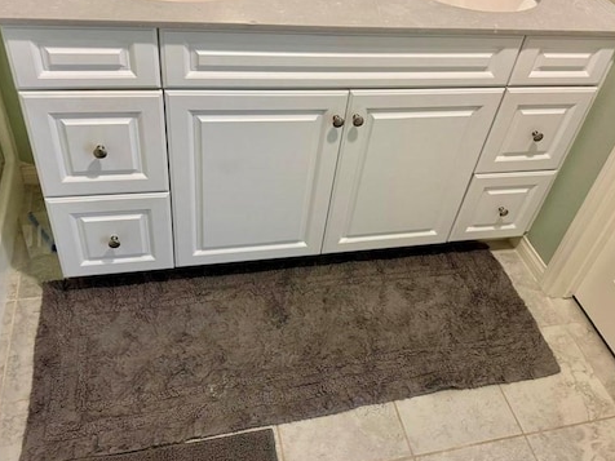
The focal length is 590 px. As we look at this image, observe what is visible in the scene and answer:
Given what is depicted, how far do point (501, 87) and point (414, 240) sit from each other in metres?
0.55

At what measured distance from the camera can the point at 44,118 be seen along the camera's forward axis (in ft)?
4.14

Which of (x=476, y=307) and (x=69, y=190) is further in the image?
(x=476, y=307)

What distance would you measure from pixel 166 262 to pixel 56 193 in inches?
14.1

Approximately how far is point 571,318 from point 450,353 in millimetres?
455

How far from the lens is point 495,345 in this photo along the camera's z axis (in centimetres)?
167

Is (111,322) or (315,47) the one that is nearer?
(315,47)

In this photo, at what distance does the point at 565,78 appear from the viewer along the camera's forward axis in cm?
148

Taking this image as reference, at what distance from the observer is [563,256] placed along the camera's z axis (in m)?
1.74

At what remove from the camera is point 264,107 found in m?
1.35

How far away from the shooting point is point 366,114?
56.1 inches

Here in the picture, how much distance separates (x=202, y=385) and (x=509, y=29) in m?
1.13

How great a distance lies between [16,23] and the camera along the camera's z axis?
1113 mm

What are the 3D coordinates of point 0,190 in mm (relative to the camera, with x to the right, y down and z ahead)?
(-901, -118, 1771)

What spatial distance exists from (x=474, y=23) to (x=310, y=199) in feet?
1.98

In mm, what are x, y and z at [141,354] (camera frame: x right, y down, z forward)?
(-428, 320, 1545)

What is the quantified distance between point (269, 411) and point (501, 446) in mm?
585

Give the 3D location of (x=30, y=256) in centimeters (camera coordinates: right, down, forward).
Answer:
(-81, 7, 176)

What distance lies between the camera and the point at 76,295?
1.67 m

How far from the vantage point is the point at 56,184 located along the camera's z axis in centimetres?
138

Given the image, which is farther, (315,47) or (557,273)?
(557,273)
